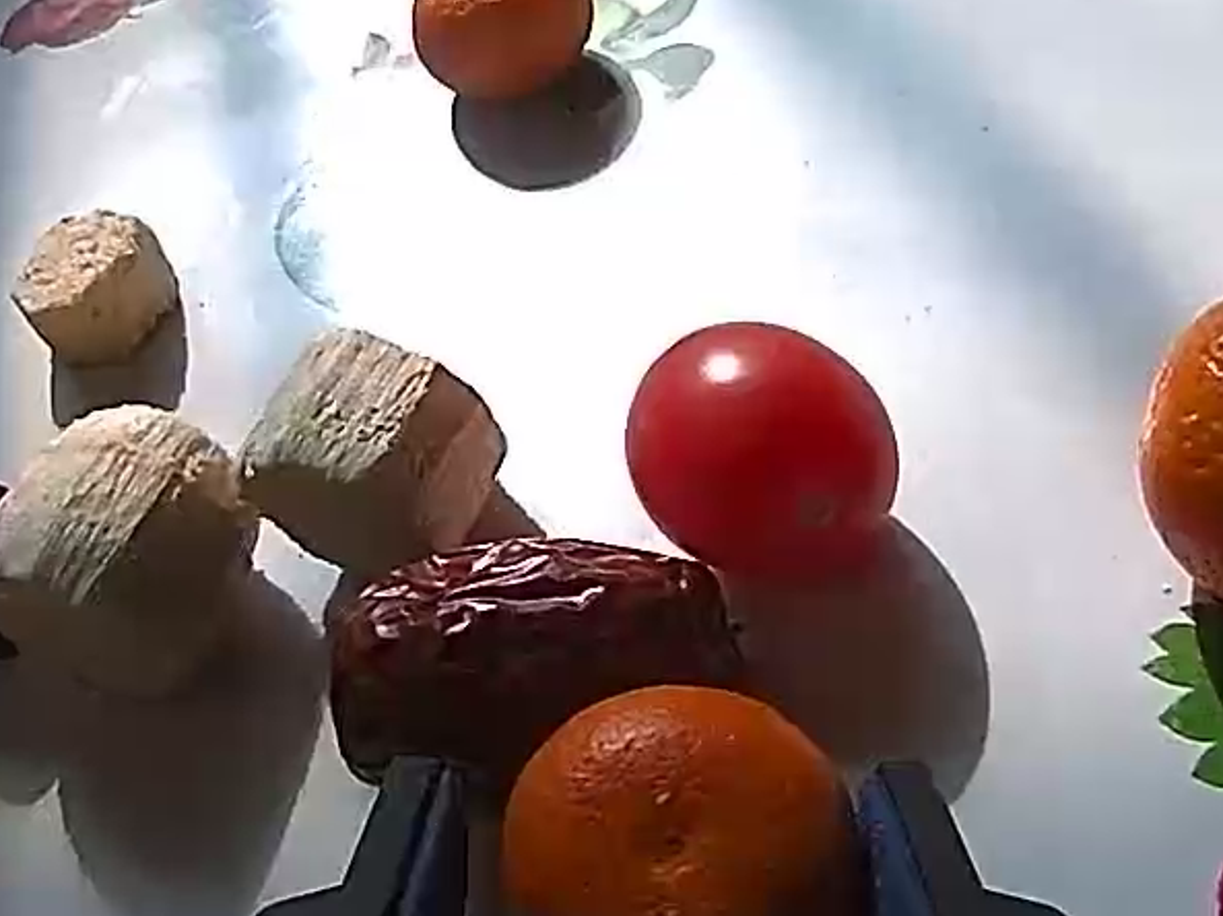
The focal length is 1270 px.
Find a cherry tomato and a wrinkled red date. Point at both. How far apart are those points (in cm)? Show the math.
Cherry tomato: pixel (753, 440), depth: about 13.2 cm
Wrinkled red date: pixel (467, 655), depth: about 12.9 cm
Offset across the image: about 3.7 cm
Depth offset = 13.2 - 12.9 = 0.3 cm
Distance = sqrt(offset across the image^2 + depth offset^2) = sqrt(3.7^2 + 0.3^2) = 3.7 cm
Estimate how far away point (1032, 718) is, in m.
0.13
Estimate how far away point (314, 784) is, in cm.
14.6
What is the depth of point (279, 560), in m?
0.17
